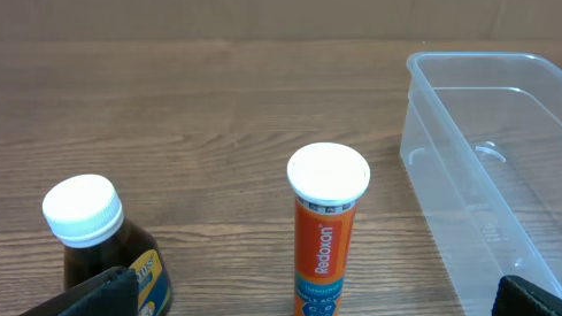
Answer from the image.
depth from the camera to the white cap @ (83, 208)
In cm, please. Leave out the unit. 17.4
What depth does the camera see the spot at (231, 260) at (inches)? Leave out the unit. 10.9
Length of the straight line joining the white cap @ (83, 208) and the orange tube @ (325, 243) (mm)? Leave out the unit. 109
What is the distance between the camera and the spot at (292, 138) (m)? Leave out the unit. 0.391
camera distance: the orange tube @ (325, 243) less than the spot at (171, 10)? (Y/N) Y
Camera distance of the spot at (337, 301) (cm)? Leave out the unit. 19.6
